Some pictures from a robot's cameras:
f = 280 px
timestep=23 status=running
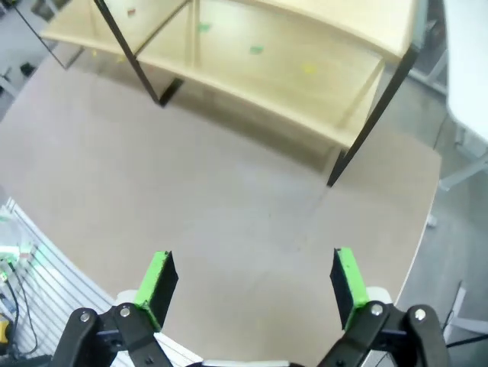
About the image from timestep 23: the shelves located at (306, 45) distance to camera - 412 mm
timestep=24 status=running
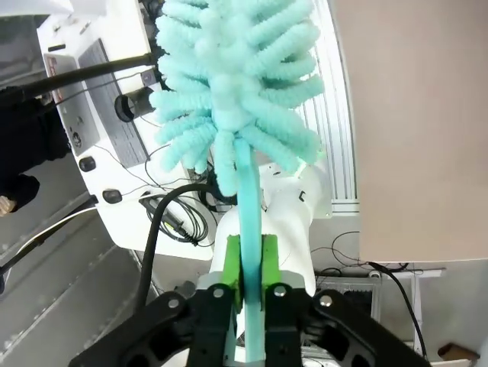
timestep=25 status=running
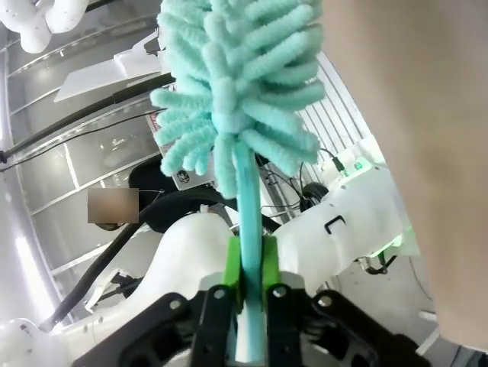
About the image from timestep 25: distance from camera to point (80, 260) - 2467 mm
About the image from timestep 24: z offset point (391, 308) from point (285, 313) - 1586 mm
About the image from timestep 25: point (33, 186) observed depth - 2371 mm
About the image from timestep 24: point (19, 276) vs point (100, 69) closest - point (100, 69)
